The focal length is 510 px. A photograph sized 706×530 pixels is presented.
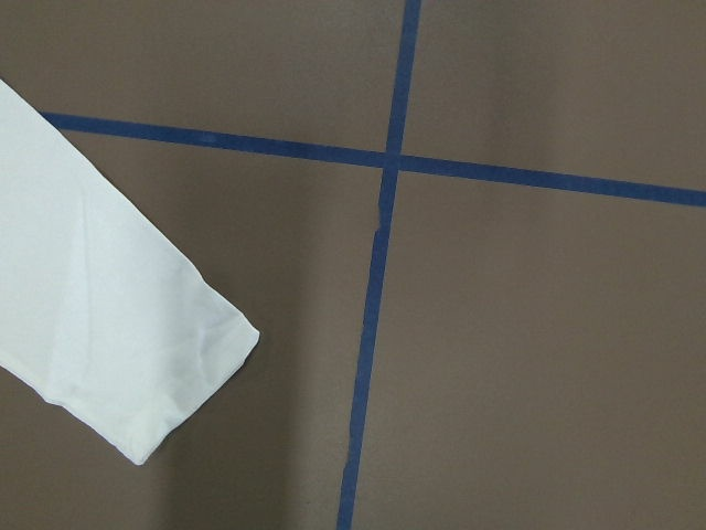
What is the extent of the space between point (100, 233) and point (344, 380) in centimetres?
18.8

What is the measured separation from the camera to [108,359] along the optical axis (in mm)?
341

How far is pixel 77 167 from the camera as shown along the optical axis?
1.097 ft

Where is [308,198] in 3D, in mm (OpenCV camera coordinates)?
(-30, -42, 331)

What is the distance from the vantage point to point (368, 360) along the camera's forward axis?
33.7 centimetres

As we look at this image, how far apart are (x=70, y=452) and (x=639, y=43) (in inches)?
18.05

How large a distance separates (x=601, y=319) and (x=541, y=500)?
0.127 meters

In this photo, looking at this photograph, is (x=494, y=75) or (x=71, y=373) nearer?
(x=494, y=75)

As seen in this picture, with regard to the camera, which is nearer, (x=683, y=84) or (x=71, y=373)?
(x=683, y=84)

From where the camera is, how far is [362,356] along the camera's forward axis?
33.7 cm

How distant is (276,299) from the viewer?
1.104 ft

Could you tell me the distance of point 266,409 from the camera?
342 millimetres

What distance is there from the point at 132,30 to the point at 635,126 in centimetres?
32.7

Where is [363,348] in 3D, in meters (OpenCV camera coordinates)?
(0.006, 0.056, 0.336)

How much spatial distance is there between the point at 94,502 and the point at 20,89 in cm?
28.2

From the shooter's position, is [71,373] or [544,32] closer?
[544,32]

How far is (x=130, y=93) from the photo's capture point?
1.086ft

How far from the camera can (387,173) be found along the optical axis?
0.328 m

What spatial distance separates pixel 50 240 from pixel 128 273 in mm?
57

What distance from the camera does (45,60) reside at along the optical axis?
1.088ft

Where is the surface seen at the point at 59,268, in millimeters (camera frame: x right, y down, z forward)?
(-197, 4, 339)
